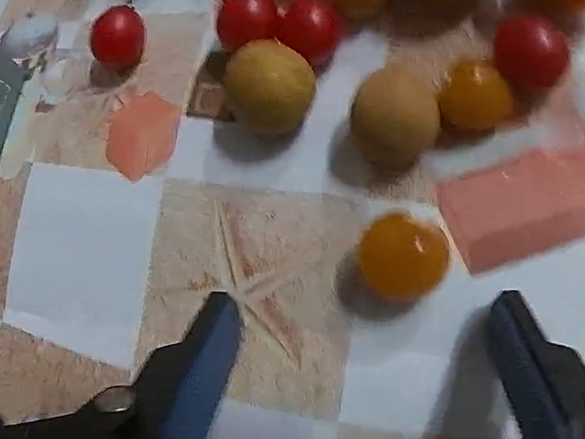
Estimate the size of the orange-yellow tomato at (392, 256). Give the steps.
Physical span ≈ 2.2 cm
Endpoints: (359, 242), (443, 278)
Span in the image = sqrt((443 - 359)^2 + (278 - 242)^2) = 91 px
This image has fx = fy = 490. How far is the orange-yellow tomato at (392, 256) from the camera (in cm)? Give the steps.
Distance = focal length * physical span / span in the image = 490 * 2.2 / 91 = 11.8 cm
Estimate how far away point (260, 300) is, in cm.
13.4
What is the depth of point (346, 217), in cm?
13.7
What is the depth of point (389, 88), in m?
0.124
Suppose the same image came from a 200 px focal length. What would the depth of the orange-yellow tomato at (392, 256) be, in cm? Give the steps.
Distance = focal length * physical span / span in the image = 200 * 2.2 / 91 = 4.8 cm
